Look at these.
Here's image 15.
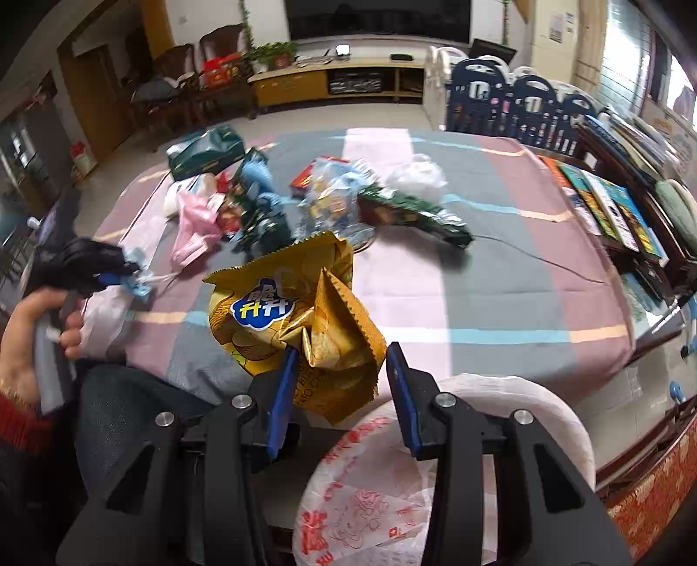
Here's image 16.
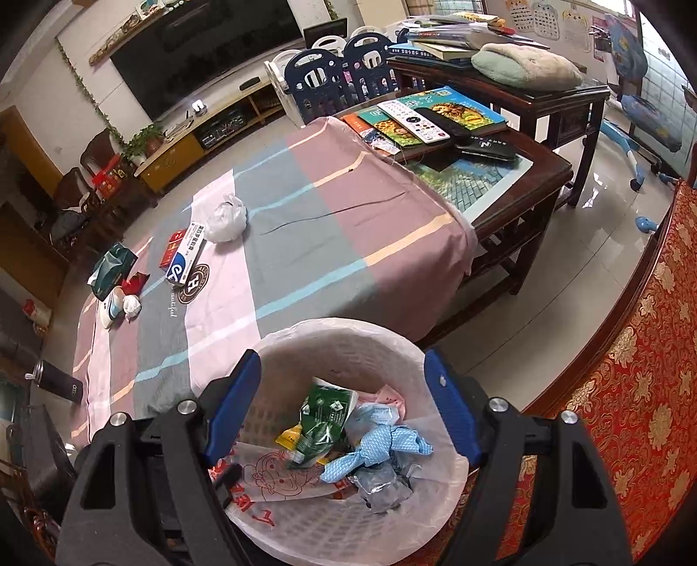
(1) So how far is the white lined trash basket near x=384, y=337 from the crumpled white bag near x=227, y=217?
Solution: 31.2 centimetres
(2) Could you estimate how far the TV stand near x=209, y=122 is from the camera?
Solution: 179.3 centimetres
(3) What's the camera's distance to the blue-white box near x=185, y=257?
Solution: 42.8 centimetres
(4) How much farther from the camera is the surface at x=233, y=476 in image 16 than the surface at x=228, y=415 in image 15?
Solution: 7.0 centimetres
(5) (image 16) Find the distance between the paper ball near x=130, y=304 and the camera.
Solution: 41.8 centimetres
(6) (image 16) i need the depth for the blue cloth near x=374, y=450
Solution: 26.7 centimetres
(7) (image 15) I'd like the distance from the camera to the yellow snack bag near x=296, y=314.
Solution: 13.0 centimetres
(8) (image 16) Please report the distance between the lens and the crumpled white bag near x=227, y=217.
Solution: 39.7 centimetres
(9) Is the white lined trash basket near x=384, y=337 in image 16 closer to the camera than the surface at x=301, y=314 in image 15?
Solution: no
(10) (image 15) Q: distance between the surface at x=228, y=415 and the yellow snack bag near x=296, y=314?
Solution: 6.7 centimetres
